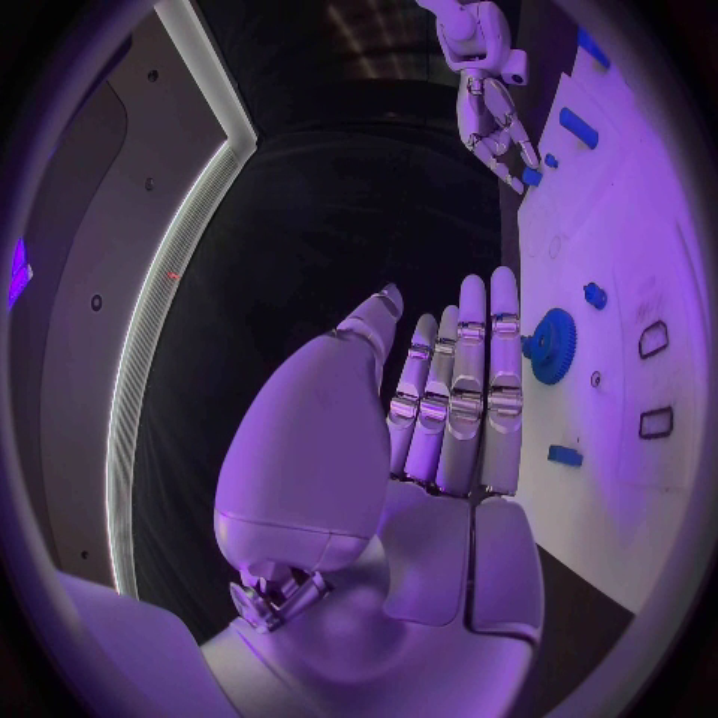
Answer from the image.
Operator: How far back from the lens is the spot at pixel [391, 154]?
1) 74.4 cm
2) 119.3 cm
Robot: 1
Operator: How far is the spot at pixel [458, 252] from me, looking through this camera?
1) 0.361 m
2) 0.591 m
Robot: 2
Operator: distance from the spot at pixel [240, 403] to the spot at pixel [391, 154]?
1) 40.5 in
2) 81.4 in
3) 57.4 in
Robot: 1
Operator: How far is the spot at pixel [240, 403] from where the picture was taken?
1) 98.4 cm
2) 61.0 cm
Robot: 2
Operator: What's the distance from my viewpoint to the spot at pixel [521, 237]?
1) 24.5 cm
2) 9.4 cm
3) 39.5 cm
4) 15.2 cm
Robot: 1
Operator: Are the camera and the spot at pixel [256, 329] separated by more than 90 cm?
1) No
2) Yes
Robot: 1
